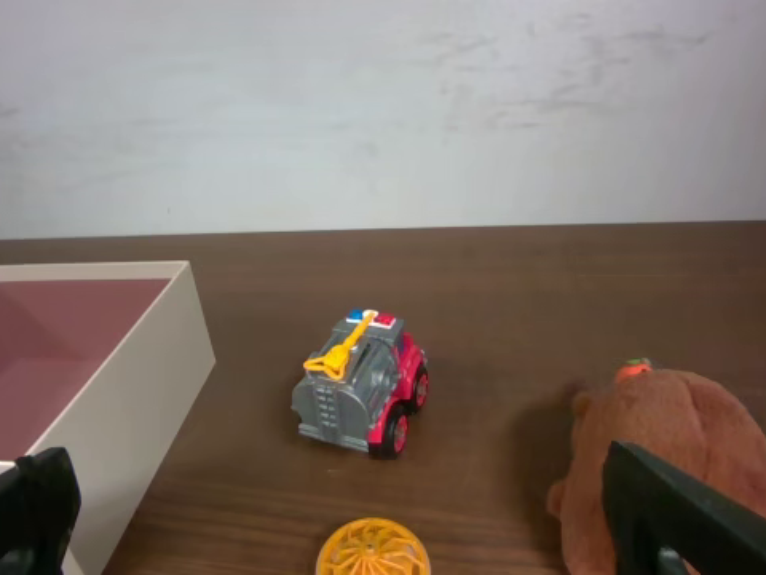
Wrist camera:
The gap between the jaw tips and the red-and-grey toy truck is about 199 mm.
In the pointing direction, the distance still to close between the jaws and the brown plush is 108 mm.
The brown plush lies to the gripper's right.
